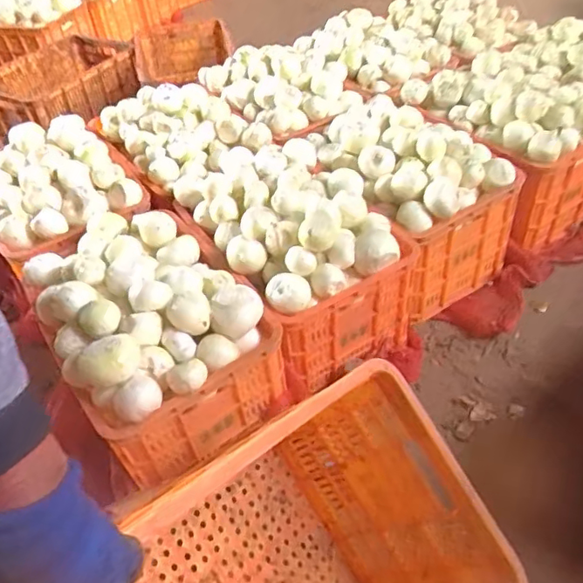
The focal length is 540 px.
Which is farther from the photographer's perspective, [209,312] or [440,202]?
[440,202]

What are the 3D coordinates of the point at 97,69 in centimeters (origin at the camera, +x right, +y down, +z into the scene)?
(-75.8, -86.7, 212.2)

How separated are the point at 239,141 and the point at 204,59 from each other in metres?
1.081

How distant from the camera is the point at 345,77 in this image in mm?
1662

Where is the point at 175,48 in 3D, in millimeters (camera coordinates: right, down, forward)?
(-509, -1069, 2392)

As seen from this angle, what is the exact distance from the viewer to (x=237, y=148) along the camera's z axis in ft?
4.504

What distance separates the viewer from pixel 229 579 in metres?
0.788

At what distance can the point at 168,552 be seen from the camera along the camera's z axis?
0.758 meters

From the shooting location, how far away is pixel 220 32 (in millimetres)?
2242

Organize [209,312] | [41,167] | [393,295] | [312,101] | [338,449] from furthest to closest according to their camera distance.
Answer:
1. [312,101]
2. [41,167]
3. [393,295]
4. [209,312]
5. [338,449]

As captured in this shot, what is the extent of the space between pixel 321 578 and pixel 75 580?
593 millimetres

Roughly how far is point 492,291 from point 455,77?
61.7 cm

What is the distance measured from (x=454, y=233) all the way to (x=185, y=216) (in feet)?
2.084

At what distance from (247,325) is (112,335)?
0.231 metres

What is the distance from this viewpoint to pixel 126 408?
87.5cm

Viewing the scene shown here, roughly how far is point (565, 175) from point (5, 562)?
1523 mm

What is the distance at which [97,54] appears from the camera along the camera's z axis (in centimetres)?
231.5

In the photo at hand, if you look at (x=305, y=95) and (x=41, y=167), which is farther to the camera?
(x=305, y=95)

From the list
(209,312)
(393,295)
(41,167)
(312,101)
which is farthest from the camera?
(312,101)

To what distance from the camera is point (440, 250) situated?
4.237 ft

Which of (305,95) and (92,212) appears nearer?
(92,212)

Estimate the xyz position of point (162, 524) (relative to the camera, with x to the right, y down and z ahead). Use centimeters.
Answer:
(-18.2, 32.9, 76.8)

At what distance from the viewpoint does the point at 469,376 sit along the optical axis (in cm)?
127.2
